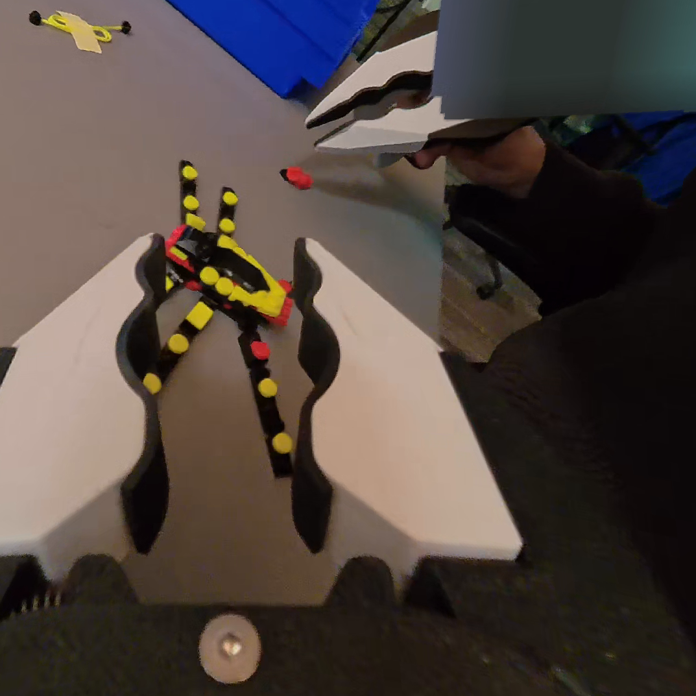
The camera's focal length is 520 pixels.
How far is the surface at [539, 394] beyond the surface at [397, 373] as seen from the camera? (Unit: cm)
Approximately 22.3 cm.
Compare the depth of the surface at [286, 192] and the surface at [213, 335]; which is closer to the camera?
Going with the surface at [213, 335].
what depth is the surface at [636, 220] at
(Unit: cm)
The depth is 43.6 cm.
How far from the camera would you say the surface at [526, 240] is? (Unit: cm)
Maybe 45.0 cm.
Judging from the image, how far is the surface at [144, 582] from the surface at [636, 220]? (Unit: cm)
roughly 42.4 cm
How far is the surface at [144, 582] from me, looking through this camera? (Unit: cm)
Maybe 15.6 cm.
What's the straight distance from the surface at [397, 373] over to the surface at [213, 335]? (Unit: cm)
Roughly 14.9 cm.
